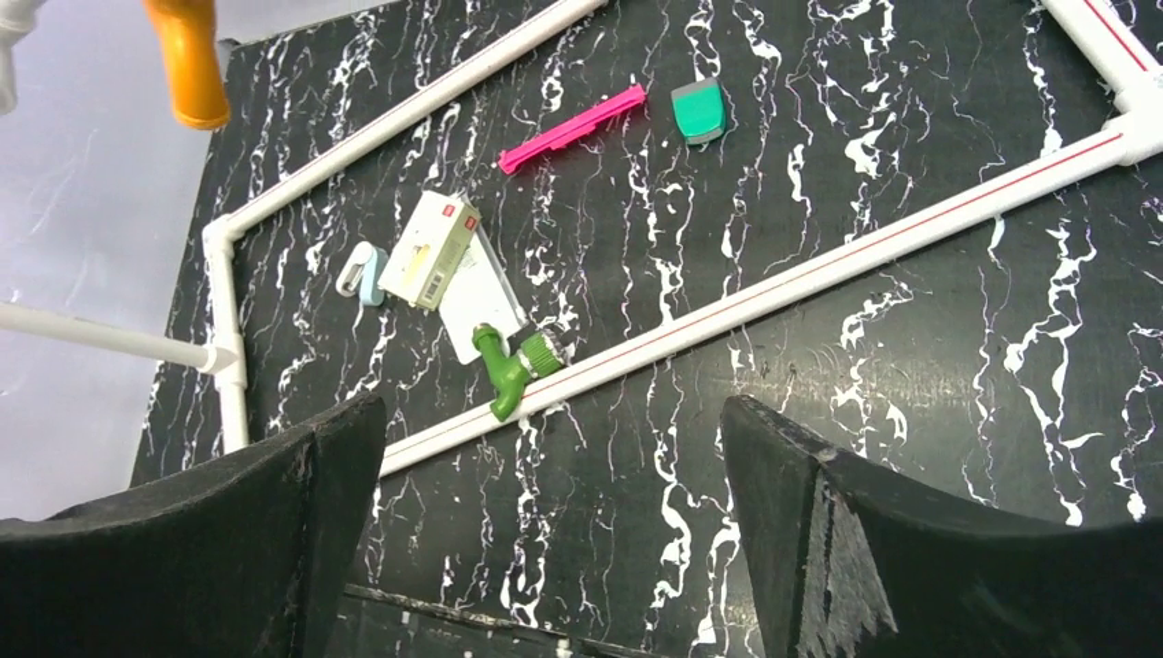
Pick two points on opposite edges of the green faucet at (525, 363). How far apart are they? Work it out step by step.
Physical span ≈ 7.0 cm
Edges: (488, 374), (561, 354)
Apparent span = √((561 - 488)² + (374 - 354)²) = 76 px
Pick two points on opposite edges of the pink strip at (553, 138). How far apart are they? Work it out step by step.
Physical span ≈ 16.0 cm
Edges: (500, 166), (643, 91)
Apparent span = √((643 - 500)² + (166 - 91)²) = 161 px
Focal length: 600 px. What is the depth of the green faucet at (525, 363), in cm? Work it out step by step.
Distance = focal length × physical span / apparent span = 600 × 7.0 / 76 = 55.3 cm
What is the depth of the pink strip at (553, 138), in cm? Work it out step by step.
Distance = focal length × physical span / apparent span = 600 × 16.0 / 161 = 59.6 cm
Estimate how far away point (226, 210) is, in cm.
80.3
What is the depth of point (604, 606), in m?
0.487
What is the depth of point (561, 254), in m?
0.577
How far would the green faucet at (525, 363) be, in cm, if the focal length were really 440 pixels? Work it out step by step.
Distance = focal length × physical span / apparent span = 440 × 7.0 / 76 = 40.5 cm
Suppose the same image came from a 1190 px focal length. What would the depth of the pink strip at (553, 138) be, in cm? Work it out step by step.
Distance = focal length × physical span / apparent span = 1190 × 16.0 / 161 = 118.3 cm
